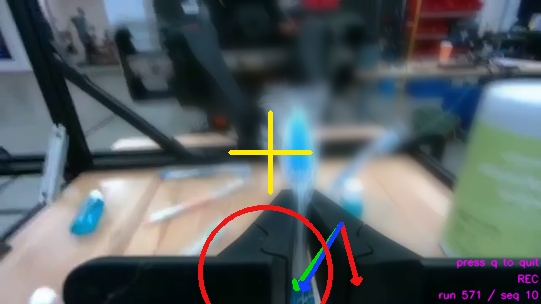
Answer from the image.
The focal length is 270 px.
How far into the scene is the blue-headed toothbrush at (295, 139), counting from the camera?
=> 10.9 cm
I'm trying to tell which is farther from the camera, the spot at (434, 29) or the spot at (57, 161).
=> the spot at (434, 29)
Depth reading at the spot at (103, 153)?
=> 61.7 cm
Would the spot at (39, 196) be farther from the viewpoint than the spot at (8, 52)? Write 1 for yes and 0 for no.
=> 0
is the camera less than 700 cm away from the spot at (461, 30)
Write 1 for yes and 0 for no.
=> 1
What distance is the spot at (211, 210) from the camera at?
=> 45.3 cm
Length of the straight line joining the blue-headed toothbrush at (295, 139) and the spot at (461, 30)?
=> 509.6 cm
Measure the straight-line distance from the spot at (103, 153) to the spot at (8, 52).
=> 516.0 cm
